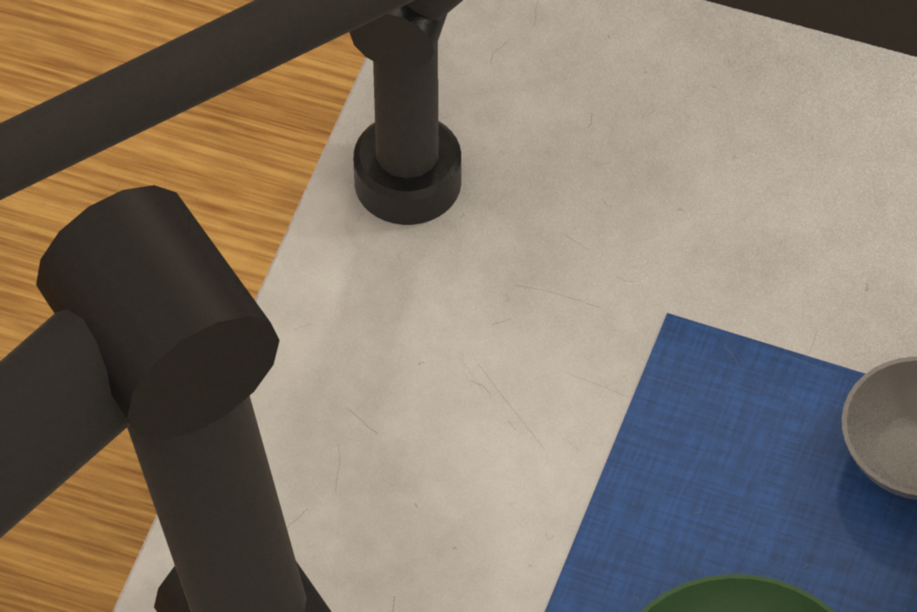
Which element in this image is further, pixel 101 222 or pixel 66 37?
pixel 66 37

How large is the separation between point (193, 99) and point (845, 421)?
44.1 centimetres

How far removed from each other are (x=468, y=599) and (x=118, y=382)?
1.778 feet

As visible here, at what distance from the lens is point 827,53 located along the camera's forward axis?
2338mm

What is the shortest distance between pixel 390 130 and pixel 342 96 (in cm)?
97.9

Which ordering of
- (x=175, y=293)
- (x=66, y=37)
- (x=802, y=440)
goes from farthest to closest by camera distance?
(x=66, y=37)
(x=802, y=440)
(x=175, y=293)

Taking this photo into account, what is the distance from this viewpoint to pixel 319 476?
84.85 inches

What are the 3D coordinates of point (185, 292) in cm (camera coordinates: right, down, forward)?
(-12.3, -0.6, 160.5)

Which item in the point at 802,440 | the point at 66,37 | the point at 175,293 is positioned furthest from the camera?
the point at 66,37

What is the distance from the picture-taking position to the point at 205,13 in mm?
3227

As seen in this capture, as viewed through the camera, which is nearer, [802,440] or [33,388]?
[33,388]

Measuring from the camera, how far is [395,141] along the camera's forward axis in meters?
2.208

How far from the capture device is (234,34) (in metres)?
2.015

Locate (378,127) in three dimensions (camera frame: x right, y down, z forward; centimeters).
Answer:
(-5.0, -11.1, 221.1)

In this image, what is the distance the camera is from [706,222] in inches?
89.02

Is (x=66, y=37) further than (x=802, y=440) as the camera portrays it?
Yes

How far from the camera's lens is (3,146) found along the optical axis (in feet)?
6.621

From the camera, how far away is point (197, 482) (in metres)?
1.726

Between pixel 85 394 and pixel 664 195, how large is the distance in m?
0.731

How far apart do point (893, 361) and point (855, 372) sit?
4.1cm

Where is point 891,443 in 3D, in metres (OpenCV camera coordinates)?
(0.264, 0.084, 2.163)

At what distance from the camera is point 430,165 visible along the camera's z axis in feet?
7.342

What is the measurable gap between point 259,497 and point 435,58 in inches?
18.21
